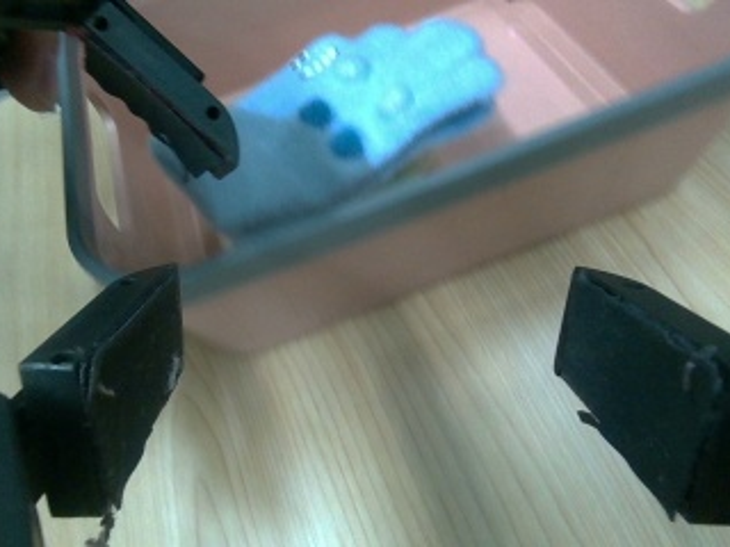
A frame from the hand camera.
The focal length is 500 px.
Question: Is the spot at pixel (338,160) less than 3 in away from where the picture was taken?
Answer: Nope.

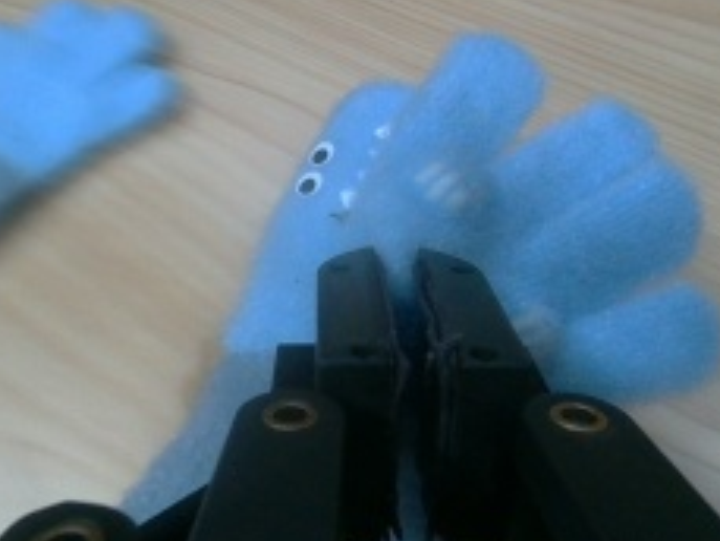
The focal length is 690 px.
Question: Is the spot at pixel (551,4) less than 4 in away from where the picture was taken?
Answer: Nope.

